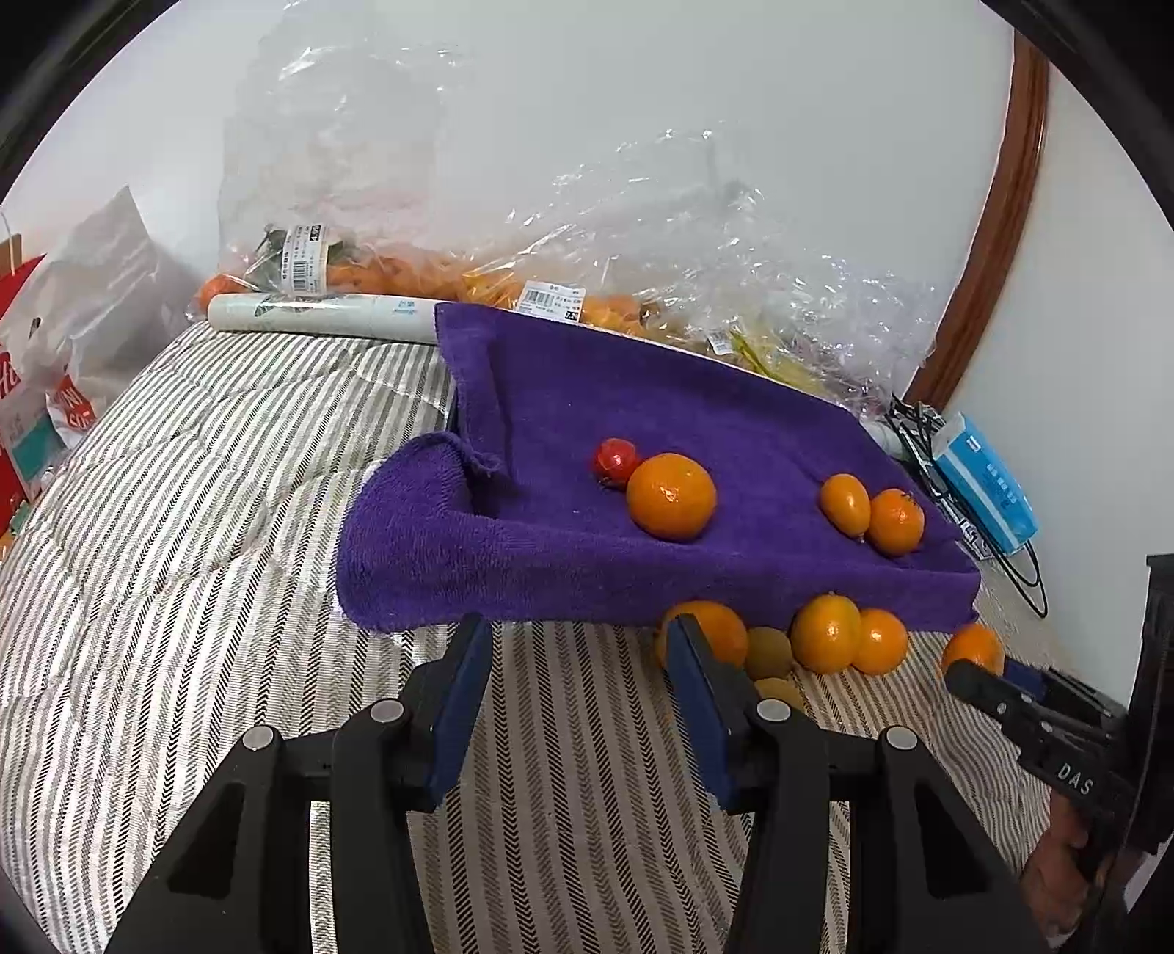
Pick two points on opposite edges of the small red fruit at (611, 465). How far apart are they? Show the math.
Actual size ≈ 2.3 cm
Edges: (602, 481), (627, 441)
Apparent size = √((627 − 602)² + (481 − 441)²) = 47 px
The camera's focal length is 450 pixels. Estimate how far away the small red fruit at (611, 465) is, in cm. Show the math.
Distance = focal length × actual size / apparent size = 450 × 2.3 / 47 = 22.0 cm
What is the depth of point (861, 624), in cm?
17.2
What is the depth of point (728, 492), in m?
0.254
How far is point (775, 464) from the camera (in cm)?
29.9
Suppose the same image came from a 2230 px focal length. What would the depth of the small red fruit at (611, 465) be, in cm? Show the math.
Distance = focal length × actual size / apparent size = 2230 × 2.3 / 47 = 109.1 cm
